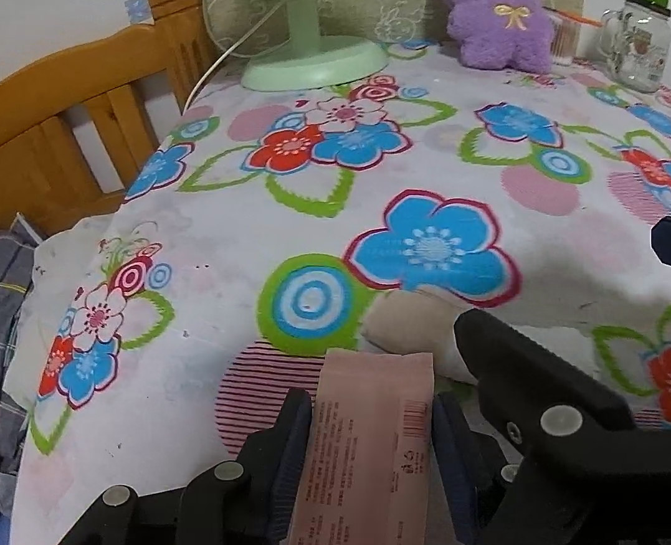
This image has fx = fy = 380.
Is the surface at [70, 458] less than 6.9cm out from the lens? Return a boolean.
Answer: False
Is the surface at [65, 130] less than 20cm out from the lens? Return a boolean.
Answer: False
Is the surface at [350, 230] less than 12cm out from the lens? Return a boolean.
Answer: False
Is the surface at [548, 113] less than 15cm out from the lens? Return a boolean.
Answer: False
